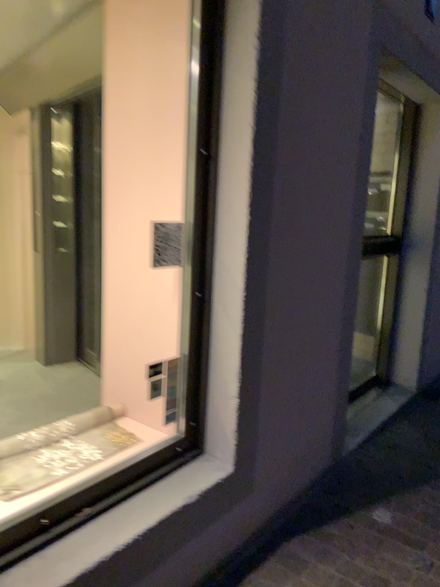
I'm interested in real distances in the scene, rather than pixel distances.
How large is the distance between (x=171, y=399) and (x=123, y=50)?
129 cm

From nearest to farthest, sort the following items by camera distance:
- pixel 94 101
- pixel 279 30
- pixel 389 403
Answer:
pixel 279 30 < pixel 389 403 < pixel 94 101

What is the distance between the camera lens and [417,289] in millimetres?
3537

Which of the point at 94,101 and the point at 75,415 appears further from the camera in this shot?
the point at 94,101

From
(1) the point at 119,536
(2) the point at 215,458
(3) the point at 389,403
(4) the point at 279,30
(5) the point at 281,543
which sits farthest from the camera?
(3) the point at 389,403

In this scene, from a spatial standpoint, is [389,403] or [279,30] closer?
[279,30]

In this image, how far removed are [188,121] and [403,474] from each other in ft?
6.60

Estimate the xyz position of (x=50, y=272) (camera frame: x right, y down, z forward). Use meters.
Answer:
(-1.45, -0.12, 4.19)

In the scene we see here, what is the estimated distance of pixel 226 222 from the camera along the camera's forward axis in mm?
1655

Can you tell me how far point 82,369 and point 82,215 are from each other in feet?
4.51

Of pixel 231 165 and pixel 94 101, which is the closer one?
pixel 231 165

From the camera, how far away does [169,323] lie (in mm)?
1839

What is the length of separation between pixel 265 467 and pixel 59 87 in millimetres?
3701

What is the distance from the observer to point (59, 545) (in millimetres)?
1280

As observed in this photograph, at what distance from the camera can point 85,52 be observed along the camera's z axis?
4.21 metres

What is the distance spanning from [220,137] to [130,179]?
1.31 ft

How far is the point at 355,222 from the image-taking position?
229 centimetres

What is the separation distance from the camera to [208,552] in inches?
65.2

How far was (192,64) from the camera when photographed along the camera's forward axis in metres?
1.60

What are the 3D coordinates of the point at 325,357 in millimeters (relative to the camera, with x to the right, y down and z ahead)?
(480, 319, 2205)

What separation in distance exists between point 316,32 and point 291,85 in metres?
0.25

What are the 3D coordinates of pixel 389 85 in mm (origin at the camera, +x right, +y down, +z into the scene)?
(1085, -1286, 3107)

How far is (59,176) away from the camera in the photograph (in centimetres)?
434
